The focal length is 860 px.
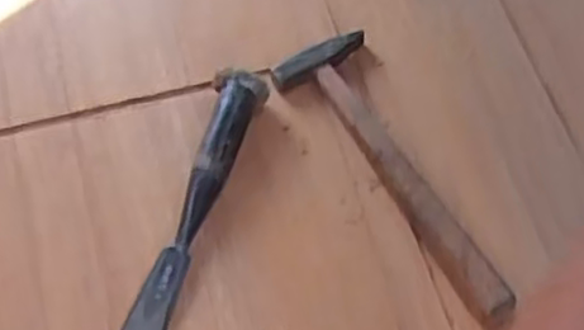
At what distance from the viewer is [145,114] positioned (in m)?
0.743

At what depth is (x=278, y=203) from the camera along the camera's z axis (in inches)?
27.74

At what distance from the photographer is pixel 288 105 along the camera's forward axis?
74.0cm

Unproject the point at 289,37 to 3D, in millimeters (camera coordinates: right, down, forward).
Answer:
(-2, -117, 789)

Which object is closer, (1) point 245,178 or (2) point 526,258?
(2) point 526,258

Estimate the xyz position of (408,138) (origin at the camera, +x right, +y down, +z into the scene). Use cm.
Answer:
(9.8, -2.2, 72.4)

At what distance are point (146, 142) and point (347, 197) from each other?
17.7cm

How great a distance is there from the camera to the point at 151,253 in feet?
2.243

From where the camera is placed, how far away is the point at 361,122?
0.714 metres

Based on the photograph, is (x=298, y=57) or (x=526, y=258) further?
(x=298, y=57)

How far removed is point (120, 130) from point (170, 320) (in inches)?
7.01

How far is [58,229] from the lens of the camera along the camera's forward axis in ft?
2.273

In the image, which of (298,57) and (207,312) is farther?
(298,57)

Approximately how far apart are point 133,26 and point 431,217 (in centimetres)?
31.9

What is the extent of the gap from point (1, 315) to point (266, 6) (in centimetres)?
35.2

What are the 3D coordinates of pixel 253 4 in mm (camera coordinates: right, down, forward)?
(-35, -148, 798)

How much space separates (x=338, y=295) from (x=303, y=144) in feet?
0.445

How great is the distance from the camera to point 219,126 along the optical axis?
702 mm

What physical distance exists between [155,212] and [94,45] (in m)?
0.171

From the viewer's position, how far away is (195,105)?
75.0cm

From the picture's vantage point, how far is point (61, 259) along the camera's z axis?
0.681 m
